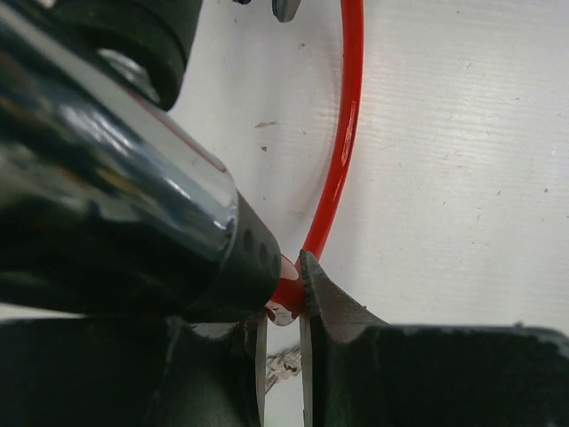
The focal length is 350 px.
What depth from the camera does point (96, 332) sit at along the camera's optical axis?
34mm

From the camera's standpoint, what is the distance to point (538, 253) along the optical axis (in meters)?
0.24

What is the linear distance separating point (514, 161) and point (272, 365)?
8.91 inches

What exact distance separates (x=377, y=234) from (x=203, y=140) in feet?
0.46

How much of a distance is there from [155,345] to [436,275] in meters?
0.25

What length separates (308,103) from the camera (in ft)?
0.77

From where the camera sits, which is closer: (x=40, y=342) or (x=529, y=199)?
(x=40, y=342)

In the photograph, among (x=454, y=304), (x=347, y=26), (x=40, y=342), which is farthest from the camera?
(x=454, y=304)

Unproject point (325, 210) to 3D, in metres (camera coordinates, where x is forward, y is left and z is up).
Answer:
(0.223, -0.026, 0.004)

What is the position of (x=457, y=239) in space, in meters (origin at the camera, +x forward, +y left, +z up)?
(0.242, -0.120, -0.016)

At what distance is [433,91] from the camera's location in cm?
22.6

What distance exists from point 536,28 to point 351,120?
0.408 feet

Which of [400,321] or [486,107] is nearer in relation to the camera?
[486,107]

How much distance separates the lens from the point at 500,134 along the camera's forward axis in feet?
0.74

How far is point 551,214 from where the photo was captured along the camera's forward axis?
23.2 centimetres

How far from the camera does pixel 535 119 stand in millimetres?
222

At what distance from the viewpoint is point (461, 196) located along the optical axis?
0.774 feet

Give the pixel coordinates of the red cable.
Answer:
(342, 133)
